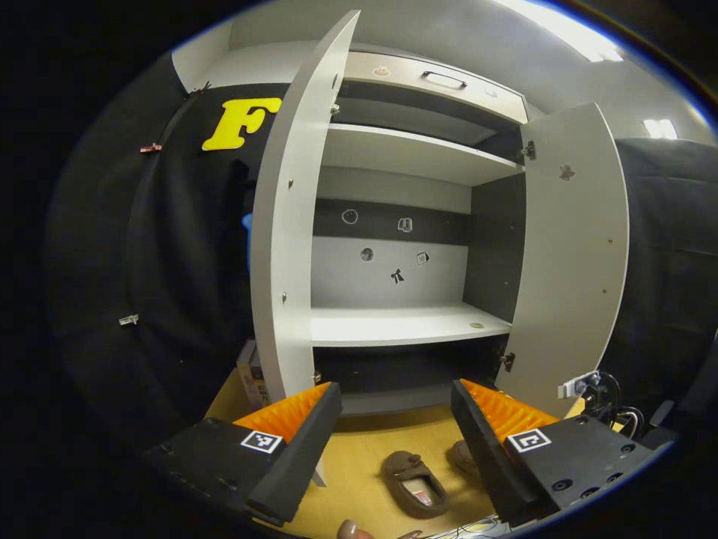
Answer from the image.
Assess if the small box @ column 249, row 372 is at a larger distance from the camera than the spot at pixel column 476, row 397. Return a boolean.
true

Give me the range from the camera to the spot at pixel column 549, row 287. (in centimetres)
37.4 centimetres

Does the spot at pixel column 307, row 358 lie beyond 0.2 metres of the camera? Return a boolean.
true

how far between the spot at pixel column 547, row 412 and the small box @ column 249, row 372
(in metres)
0.642 metres

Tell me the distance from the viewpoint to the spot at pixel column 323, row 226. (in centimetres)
66.2 centimetres

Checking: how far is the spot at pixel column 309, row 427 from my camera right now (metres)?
0.089 metres

